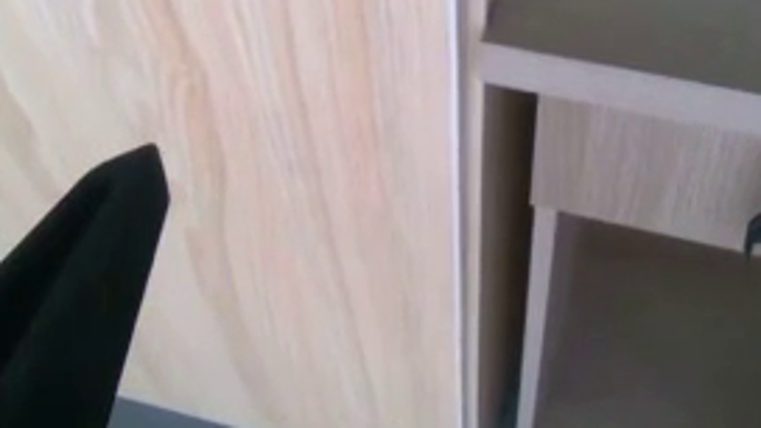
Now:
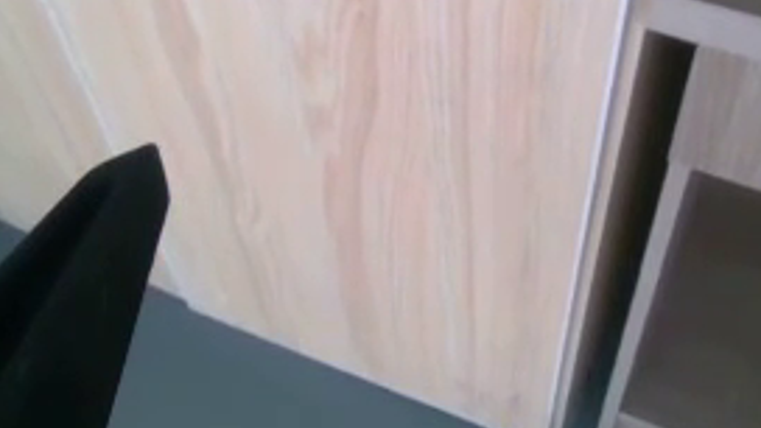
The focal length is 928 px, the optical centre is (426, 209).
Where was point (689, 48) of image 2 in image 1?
[531, 98]
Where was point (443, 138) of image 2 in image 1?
[300, 203]
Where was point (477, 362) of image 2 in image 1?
[379, 412]
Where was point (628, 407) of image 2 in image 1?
out of view
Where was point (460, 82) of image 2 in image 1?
[306, 147]
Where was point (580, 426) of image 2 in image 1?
out of view
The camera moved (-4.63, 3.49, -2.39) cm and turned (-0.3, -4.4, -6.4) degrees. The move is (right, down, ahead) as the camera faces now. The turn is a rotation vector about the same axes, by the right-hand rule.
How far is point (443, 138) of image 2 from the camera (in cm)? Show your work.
In image 1: (300, 203)
Lens distortion: small
Corrected for the turn = (300, 203) rotated by (0.3, 4.4, 6.4) degrees = (374, 188)
Disparity in x = 374 − 443 = -69 px
Pixels from centre = 374 − 426 = -52 px
Depth = (focal length × move right − pixels from centre × move ahead) ÷ disparity = (928 × (-4.63) − (-52) × (-2.39)) ÷ (-69) = (-4296.64 − 124.28) ÷ (-69) = -4420.92 ÷ (-69) = 64.1 cm
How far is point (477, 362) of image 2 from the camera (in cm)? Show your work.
In image 1: (379, 412)
Lens distortion: small
Corrected for the turn = (379, 412) rotated by (0.3, 4.4, 6.4) degrees = (428, 404)
Disparity in x = 428 − 477 = -49 px
Pixels from centre = 428 − 426 = 2 px
Depth = (focal length × move right − pixels from centre × move ahead) ÷ disparity = (928 × (-4.63) − 2 × (-2.39)) ÷ (-49) = (-4296.64 − (-4.78)) ÷ (-49) = -4291.86 ÷ (-49) = 87.6 cm
